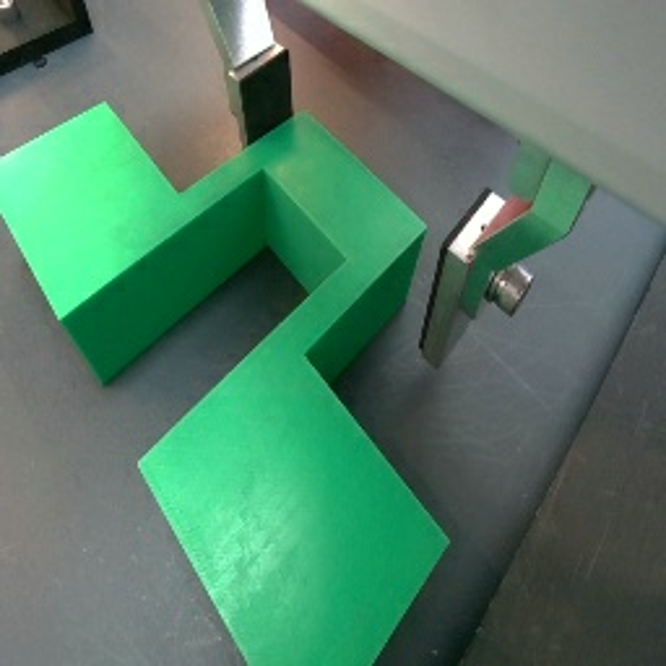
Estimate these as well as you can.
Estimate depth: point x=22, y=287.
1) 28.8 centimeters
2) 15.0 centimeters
2
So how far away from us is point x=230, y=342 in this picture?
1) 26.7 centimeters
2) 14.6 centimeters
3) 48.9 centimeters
2
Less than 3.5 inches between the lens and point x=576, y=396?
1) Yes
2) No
2
